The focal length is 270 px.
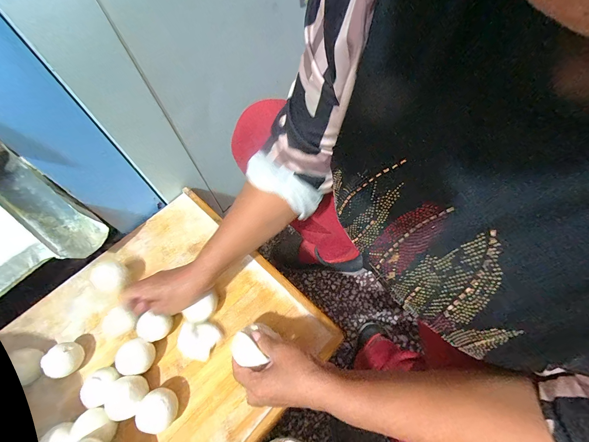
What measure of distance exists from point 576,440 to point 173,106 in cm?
64.8

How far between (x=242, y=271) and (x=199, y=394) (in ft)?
0.61

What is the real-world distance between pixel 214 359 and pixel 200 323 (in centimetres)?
5.6

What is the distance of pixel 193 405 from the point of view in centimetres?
36.8

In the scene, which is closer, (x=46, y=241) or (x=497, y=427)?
(x=497, y=427)

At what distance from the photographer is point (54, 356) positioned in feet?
1.26

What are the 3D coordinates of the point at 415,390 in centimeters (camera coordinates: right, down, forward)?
(11.2, 15.7, 24.7)

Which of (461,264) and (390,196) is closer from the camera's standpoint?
(461,264)

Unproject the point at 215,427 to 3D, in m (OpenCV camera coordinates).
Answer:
(-0.104, 0.273, 0.352)

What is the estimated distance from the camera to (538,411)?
20.1cm

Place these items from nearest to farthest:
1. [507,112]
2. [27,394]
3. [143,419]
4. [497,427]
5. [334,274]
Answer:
[507,112] → [497,427] → [143,419] → [27,394] → [334,274]

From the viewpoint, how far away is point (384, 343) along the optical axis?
1.665 ft

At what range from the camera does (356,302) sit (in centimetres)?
65.4

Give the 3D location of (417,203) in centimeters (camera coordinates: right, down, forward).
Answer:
(10.0, -1.4, 21.7)

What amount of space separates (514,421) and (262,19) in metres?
0.77

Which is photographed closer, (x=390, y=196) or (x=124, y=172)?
(x=390, y=196)

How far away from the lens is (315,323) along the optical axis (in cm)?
40.4

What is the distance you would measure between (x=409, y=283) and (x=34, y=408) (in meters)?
0.55

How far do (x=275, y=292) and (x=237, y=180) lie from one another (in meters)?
0.39

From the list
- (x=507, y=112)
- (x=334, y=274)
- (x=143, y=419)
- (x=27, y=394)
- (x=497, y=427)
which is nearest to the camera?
(x=507, y=112)

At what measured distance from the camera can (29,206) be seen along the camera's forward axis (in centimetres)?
45.7

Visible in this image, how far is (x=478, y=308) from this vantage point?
0.603 feet

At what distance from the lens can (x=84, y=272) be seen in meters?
0.49
